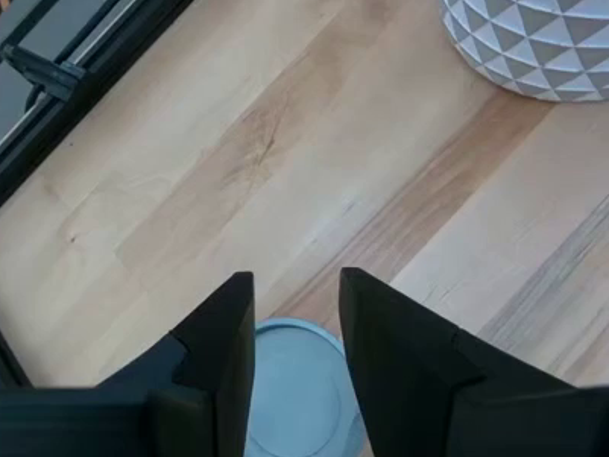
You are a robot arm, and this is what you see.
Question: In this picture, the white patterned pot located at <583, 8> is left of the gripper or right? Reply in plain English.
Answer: With respect to the fingers, the white patterned pot located at <583, 8> is located on the right.

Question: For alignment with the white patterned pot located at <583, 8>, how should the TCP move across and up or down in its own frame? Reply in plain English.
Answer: Aligning the claw with the white patterned pot located at <583, 8> in the end effector's frame takes 11.2 centimeters right and 6.3 centimeters up.

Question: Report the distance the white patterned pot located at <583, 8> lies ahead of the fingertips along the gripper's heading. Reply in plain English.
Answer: Projected onto the approach axis, the distance from the fingertips to the white patterned pot located at <583, 8> comes to 9.6 centimeters.

